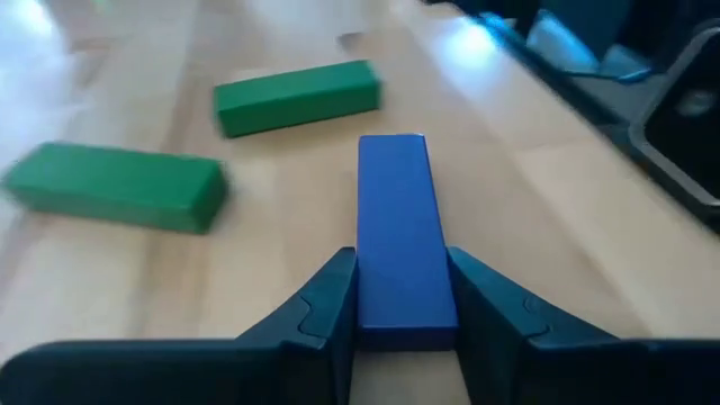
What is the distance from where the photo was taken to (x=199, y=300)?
93 mm

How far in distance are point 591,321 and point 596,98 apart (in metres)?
0.105

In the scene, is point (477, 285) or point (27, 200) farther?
point (27, 200)

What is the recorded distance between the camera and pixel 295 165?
128mm

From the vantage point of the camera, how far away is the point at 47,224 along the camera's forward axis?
113mm

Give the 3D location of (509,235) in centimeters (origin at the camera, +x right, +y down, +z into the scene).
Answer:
(4.2, 0.8, 10.6)

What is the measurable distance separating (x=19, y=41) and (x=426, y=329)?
0.871 ft

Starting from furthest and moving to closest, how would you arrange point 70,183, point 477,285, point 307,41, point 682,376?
point 307,41 → point 70,183 → point 477,285 → point 682,376

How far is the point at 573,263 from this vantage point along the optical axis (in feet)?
0.325

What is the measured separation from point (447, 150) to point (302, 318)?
8.8 cm

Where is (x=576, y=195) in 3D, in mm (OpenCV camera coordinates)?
(68, -4, 115)

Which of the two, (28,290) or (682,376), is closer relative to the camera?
(682,376)

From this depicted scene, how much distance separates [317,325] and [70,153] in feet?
0.366

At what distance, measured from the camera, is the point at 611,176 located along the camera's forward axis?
0.120 metres

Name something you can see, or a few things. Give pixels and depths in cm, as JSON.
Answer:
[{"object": "long blue block", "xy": [399, 231], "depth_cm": 10.0}]

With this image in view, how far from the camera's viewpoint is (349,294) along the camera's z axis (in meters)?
0.080

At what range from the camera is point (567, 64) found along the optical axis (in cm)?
17.1

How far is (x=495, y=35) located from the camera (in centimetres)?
19.1
